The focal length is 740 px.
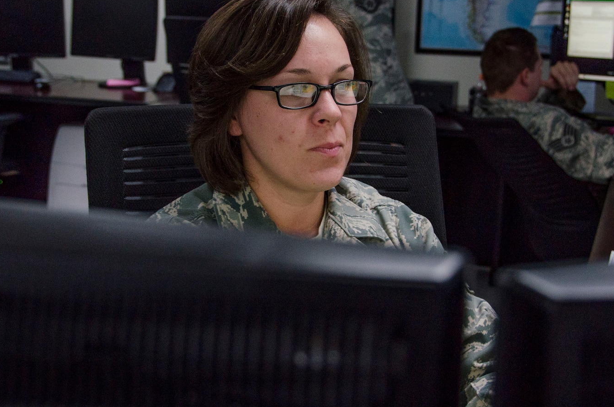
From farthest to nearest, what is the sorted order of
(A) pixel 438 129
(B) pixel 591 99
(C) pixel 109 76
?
(C) pixel 109 76, (B) pixel 591 99, (A) pixel 438 129

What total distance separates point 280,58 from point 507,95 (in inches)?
71.6

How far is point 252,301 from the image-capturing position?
25 centimetres

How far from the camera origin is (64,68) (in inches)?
190

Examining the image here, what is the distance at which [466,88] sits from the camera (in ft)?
13.7

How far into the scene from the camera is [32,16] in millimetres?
3847

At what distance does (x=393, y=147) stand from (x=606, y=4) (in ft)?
6.99

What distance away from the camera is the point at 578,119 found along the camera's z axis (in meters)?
2.69

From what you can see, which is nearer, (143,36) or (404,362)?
(404,362)

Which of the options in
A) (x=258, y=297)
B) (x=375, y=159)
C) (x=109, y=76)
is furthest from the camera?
(x=109, y=76)

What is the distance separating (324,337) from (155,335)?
6 centimetres

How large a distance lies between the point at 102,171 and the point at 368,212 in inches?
18.5

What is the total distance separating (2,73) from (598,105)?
9.99ft

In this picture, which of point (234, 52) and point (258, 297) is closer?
point (258, 297)

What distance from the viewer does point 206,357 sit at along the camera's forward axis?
0.84 feet

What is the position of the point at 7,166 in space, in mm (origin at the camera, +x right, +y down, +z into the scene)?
(-1356, -169, 3326)

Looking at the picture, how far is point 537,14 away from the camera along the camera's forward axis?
3.58m

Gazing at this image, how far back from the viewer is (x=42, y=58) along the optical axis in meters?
4.17

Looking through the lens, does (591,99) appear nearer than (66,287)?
No

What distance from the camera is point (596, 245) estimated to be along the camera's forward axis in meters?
1.56

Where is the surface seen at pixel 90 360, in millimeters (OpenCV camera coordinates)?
(-76, 55, 259)

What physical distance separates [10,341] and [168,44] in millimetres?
3119

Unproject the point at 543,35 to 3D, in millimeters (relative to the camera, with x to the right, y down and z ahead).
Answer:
(1217, -866, 3878)
